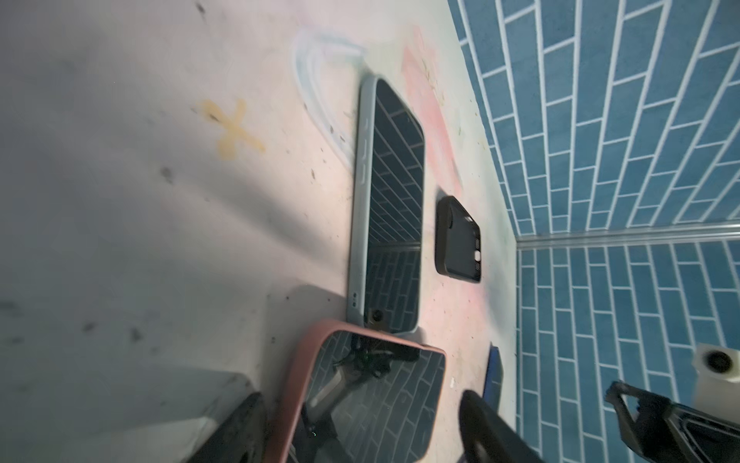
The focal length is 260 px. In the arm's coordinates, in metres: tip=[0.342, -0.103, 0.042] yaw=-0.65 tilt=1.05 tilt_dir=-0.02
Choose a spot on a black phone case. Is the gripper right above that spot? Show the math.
Black phone case: pixel (458, 230)
Spot straight below the gripper: (313, 388)
Offset right in the image ≈ 0.233 m
Offset up in the image ≈ 0.090 m
Image right, in the arm's axes = (cos(yaw), sin(yaw)) = (cos(-0.65), sin(-0.65)) = (0.796, -0.605)
Image up, in the arm's axes = (-sin(yaw), cos(yaw)) = (0.605, 0.796)
Move = offset right × image right + offset up × image up = 0.233 × (0.796, -0.605) + 0.090 × (0.605, 0.796) = (0.240, -0.069) m
Goal = tip + move = (0.342, -0.103) + (0.240, -0.069) = (0.582, -0.172) m
Length of the move = √(0.240² + (-0.069)²) = 0.250 m
Lined up (within 0.02 m)? 0.250 ≥ 0.02, so no
